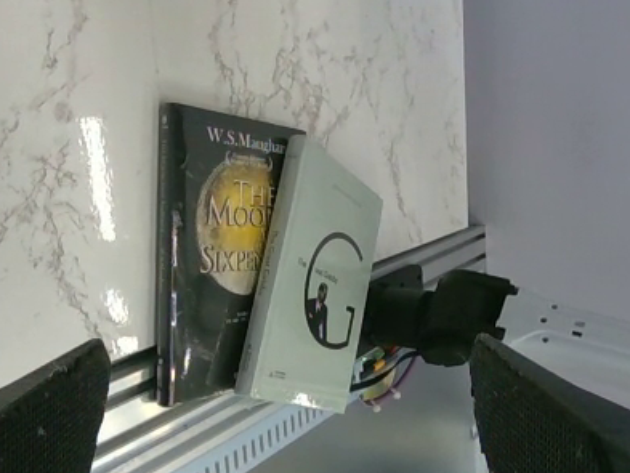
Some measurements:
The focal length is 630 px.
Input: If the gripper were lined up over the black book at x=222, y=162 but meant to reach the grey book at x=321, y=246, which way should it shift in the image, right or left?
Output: right
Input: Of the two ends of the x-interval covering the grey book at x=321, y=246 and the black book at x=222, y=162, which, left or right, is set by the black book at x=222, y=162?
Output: left
